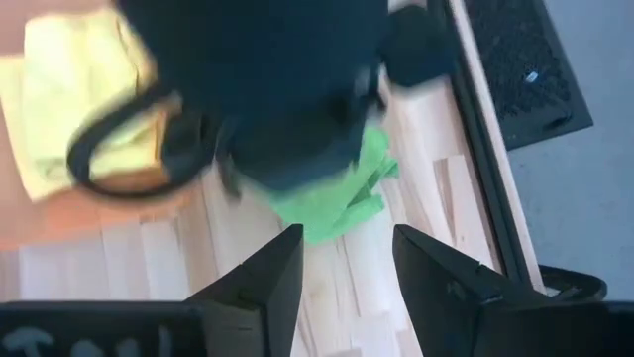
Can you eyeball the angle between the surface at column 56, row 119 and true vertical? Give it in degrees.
79

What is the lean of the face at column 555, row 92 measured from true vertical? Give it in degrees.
89

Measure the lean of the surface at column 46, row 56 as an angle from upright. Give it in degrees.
70

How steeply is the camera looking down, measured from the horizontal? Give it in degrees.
83

